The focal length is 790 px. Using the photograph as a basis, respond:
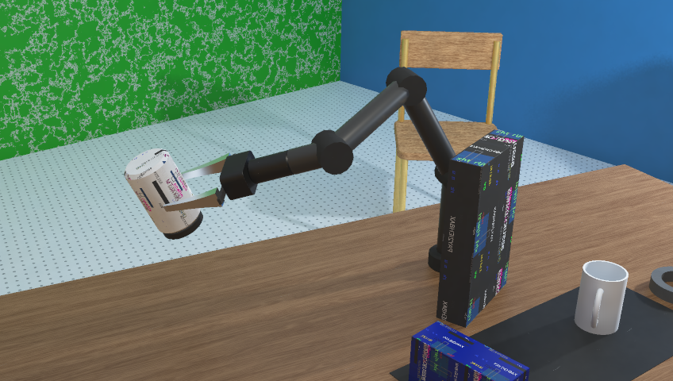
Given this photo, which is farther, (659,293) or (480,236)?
(659,293)

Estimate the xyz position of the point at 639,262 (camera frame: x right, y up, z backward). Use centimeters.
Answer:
(62.9, -14.9, -163.8)

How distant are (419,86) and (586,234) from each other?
2.002ft

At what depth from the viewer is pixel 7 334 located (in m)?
1.351

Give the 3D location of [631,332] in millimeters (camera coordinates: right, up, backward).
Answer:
(521, -252, -1394)

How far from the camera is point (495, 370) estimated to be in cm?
114.4

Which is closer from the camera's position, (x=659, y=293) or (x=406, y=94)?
(x=406, y=94)

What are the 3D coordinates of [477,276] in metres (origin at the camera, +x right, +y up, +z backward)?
(0.247, -0.151, -1.385)

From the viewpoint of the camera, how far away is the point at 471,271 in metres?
1.353

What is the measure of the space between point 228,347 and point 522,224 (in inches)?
30.89

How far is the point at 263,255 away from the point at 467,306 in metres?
0.461

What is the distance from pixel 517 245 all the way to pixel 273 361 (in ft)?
2.151

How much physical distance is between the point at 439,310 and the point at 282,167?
15.44 inches

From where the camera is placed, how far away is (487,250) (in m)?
1.399

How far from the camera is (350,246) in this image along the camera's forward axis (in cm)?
167.6

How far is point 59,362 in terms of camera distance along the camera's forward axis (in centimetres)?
128.2

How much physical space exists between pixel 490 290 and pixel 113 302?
2.289ft

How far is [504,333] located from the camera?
1.383 metres

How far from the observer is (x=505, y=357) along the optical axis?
1.173 meters

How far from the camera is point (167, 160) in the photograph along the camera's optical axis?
1329 millimetres

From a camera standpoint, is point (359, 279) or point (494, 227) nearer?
point (494, 227)
